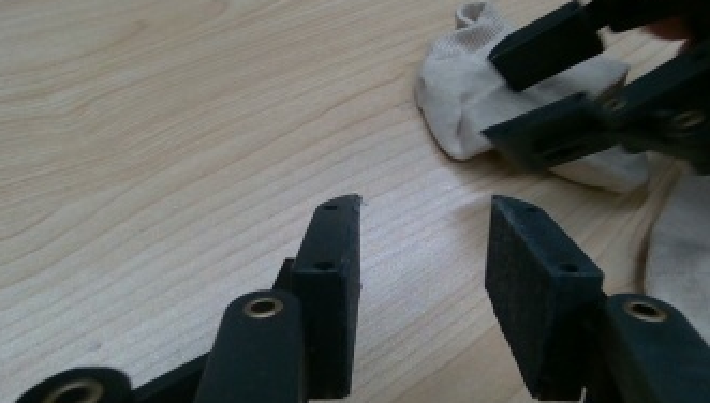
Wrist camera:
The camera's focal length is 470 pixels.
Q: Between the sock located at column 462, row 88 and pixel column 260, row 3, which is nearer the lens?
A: the sock located at column 462, row 88
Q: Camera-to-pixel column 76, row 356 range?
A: 144 millimetres
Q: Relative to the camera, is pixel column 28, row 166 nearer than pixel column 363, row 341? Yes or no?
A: no
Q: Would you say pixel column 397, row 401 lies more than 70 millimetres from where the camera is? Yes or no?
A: yes
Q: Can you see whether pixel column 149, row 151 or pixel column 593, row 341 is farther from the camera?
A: pixel column 149, row 151
